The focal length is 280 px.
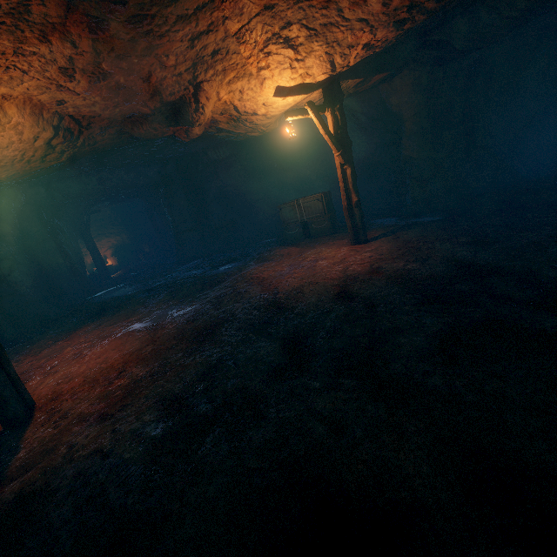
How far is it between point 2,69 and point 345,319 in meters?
6.94

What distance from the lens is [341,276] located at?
6621mm

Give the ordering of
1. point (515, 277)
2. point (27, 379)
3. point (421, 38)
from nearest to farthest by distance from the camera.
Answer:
point (515, 277)
point (27, 379)
point (421, 38)

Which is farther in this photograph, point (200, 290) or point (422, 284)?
point (200, 290)

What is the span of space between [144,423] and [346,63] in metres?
8.43

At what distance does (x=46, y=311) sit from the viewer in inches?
419

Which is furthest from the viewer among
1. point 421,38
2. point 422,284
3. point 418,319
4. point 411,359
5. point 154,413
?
point 421,38

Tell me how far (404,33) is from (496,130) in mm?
8241

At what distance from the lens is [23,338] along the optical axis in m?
9.11

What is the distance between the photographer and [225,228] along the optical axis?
15633 millimetres

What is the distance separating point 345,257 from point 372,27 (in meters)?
4.98

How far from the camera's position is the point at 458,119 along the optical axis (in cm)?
1075

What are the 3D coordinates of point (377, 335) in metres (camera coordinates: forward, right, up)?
(3.81, 1.35, -0.78)

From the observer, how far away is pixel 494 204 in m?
8.91

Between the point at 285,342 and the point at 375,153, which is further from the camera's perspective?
the point at 375,153

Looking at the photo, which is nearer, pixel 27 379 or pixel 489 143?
pixel 27 379

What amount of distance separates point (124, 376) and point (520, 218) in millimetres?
9750

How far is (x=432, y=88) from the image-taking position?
946cm

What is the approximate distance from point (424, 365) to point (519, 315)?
158 centimetres

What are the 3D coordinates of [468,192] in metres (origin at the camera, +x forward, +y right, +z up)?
(10.28, 7.02, 3.16)

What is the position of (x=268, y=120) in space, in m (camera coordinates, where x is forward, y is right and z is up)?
(9.12, -0.33, 5.18)

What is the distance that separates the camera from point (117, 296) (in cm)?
1120

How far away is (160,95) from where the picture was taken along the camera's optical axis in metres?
6.74
